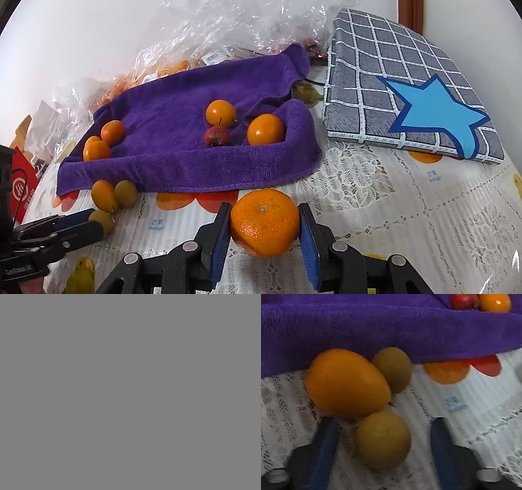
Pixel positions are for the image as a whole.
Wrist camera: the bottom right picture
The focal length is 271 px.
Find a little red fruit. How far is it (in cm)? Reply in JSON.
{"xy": [464, 297], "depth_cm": 21.4}
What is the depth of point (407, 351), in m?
0.17
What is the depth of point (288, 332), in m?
0.12
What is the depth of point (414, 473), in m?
0.13
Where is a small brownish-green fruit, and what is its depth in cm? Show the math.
Pixel: (383, 440)
Edge pixels: (355, 447), (411, 435)
Size in pixels = sqrt((411 - 355)^2 + (447 - 435)^2) = 57 px
Actual size: about 2.6 cm
Depth = focal length * actual size / size in pixels = 271 * 2.6 / 57 = 12.4 cm
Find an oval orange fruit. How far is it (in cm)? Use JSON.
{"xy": [347, 382], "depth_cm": 11.9}
